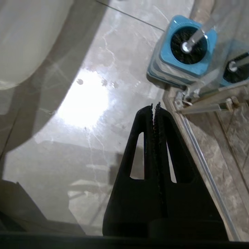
**Estimate depth: the spot at (131, 84). Round it.**
60 cm

**How far back from the lens is the toilet brush near (188, 44)? Round it.**
43 cm

**depth from camera for the spot at (54, 87)
Round it.**
58 cm

**Distance between the spot at (54, 87) and the toilet brush near (188, 44) please
Round it.**
35 cm

**Does the spot at (27, 55) fall at a range of less than 88 cm from the camera?**
Yep

**Could you estimate how far the spot at (90, 65) is from the camera? Round it.**
59 cm

